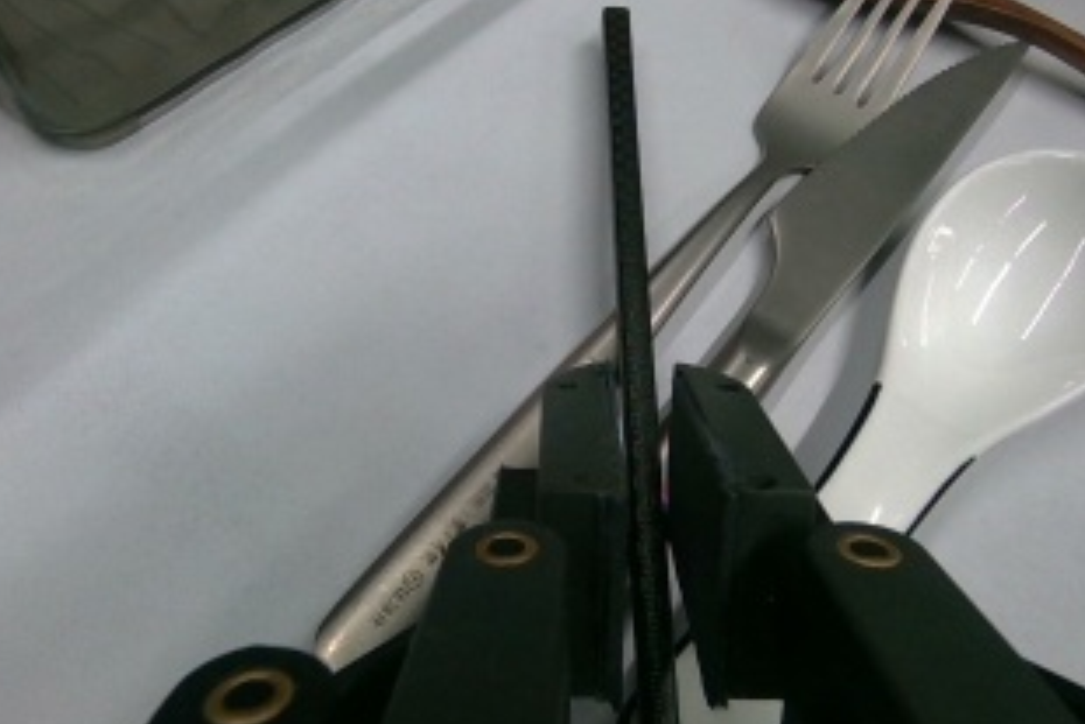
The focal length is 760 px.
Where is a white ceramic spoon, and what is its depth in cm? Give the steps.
Location: (1034, 281)
Edge pixels: (910, 250), (1037, 417)
Size in the image = √((1037 - 910)² + (417 - 250)²) = 210 px
Physical size ≈ 3.6 cm
Depth = focal length × physical size / size in the image = 760 × 3.6 / 210 = 13.0 cm
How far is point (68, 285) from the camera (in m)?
0.13
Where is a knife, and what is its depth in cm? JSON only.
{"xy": [901, 148], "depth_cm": 16.5}
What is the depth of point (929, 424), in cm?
12.0
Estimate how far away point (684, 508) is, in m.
0.09
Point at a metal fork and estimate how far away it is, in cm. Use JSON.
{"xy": [845, 78], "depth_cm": 17.9}
